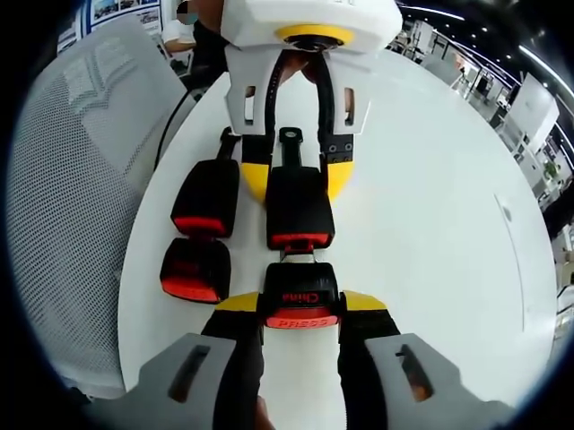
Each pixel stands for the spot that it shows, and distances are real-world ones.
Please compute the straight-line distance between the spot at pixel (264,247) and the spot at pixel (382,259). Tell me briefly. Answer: Close to 10.4 cm.
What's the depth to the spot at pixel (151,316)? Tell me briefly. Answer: The depth is 11.0 cm.
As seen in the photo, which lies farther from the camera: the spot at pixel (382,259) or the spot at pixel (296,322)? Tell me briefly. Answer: The spot at pixel (382,259) is farther.
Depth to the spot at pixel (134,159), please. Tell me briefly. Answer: Close to 17.9 cm.
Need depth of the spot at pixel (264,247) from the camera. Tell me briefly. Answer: Roughly 15.2 cm.
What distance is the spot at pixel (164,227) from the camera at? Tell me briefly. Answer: Around 15.3 cm.
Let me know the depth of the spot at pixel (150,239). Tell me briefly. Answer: It's roughly 14.5 cm from the lens.
